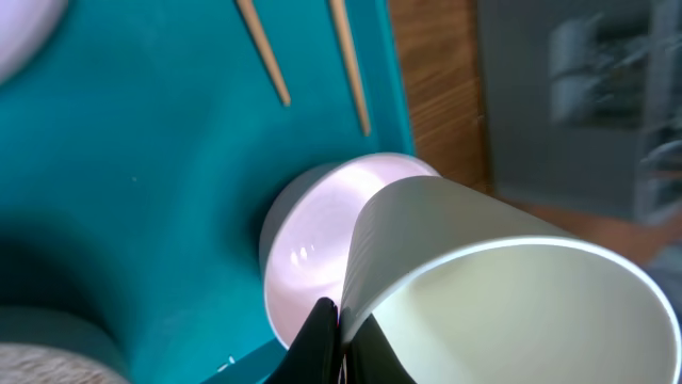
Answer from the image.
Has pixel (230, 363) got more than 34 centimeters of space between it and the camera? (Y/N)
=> N
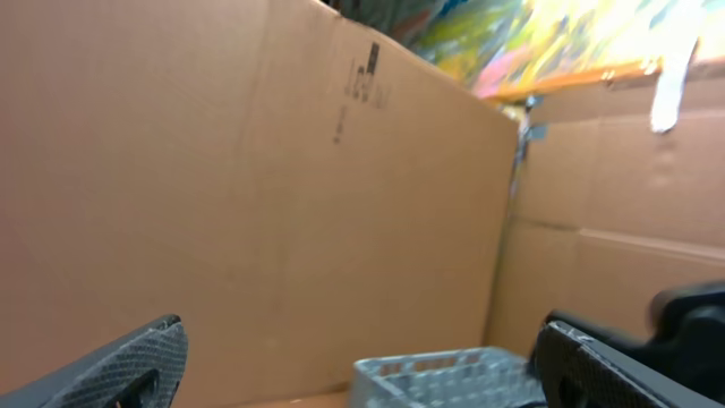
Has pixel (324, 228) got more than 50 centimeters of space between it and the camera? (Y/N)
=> Y
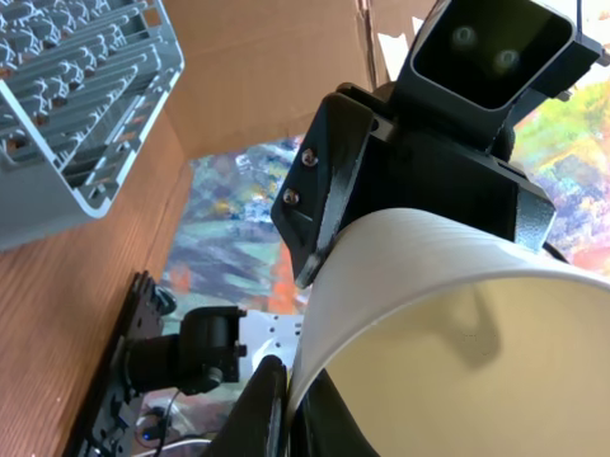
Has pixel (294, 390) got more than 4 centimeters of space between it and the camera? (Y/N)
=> Y
